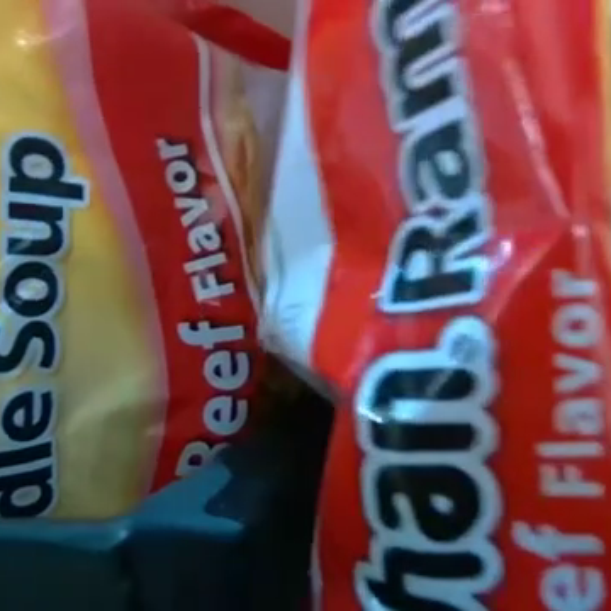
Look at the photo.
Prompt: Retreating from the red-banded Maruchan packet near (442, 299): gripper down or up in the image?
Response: down

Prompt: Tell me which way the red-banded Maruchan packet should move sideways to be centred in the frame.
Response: left

